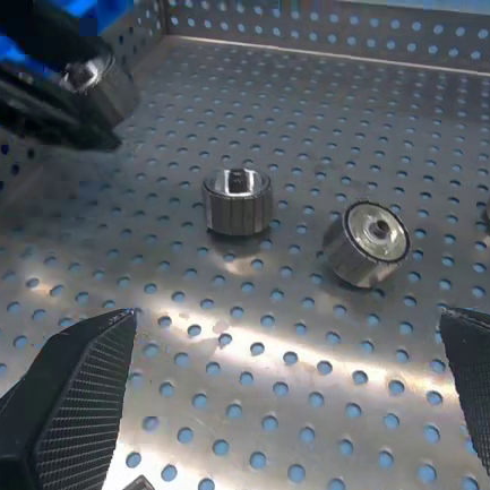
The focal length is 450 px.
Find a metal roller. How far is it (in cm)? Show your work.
Location: (367, 242)
Endpoints: (336, 273), (395, 215)
Span in pixels = √((395 - 336)² + (273 - 215)²) = 83 px
Physical span ≈ 4.2 cm
Depth = focal length × physical span / span in pixels = 450 × 4.2 / 83 = 22.8 cm
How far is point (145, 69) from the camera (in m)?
0.373
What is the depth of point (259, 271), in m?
0.238
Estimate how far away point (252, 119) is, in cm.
32.5
